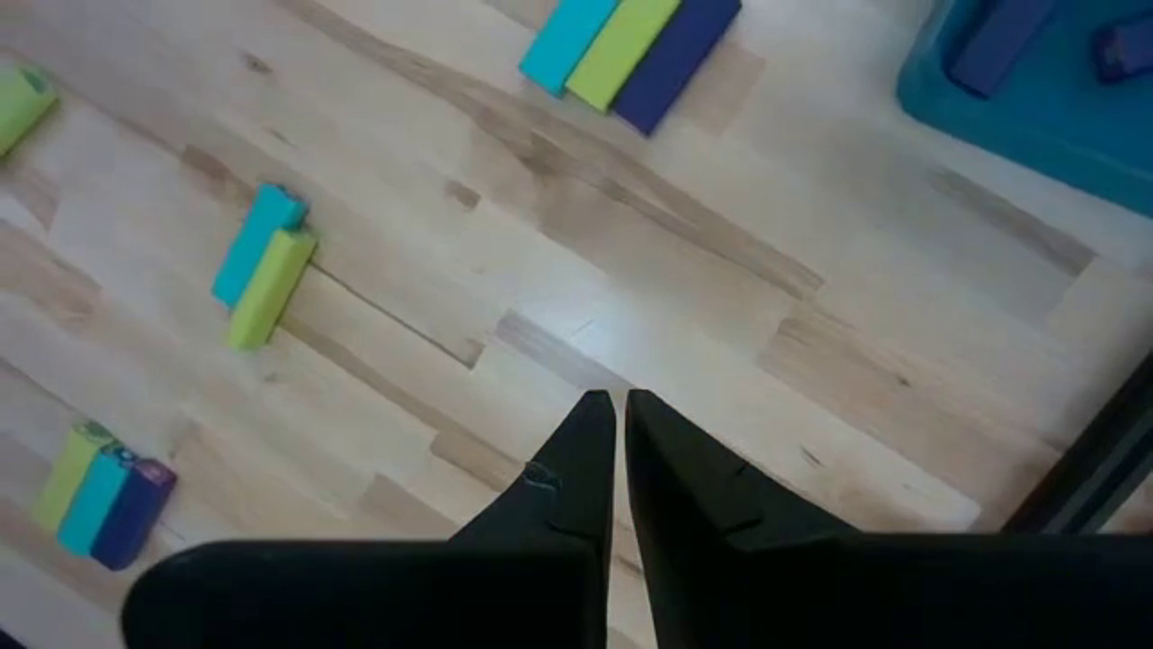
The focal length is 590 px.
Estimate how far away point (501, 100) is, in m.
0.32
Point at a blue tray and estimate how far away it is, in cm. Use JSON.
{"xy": [1058, 118], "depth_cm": 27.0}
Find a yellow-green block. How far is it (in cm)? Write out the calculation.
Pixel: (271, 289)
Edge pixels: (238, 349), (300, 231)
Size in the image = √((300 − 238)² + (349 − 231)²) = 133 px
True size ≈ 7.8 cm
Distance = focal length × true size ÷ size in the image = 590 × 7.8 ÷ 133 = 34.6 cm
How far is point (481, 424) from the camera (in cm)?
34.0
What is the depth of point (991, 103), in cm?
27.3
